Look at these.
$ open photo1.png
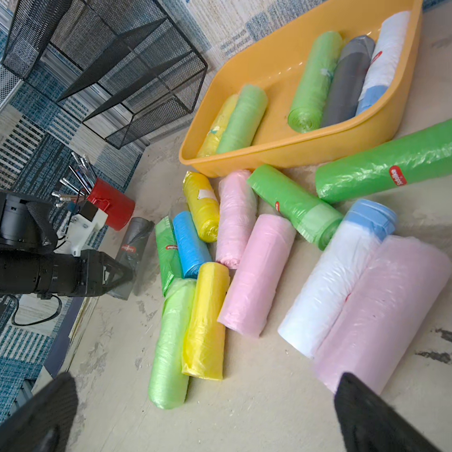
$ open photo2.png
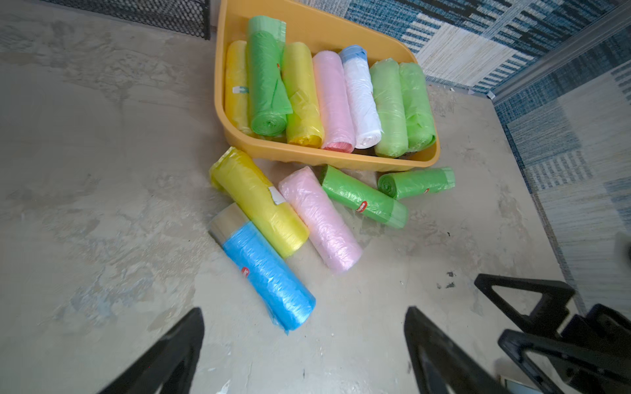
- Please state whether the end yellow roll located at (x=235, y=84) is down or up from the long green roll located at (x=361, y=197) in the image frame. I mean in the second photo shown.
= up
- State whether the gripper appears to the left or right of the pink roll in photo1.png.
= left
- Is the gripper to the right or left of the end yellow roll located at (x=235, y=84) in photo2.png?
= right
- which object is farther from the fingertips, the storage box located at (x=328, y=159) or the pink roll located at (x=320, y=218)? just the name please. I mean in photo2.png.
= storage box
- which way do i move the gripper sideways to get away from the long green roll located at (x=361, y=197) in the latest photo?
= left
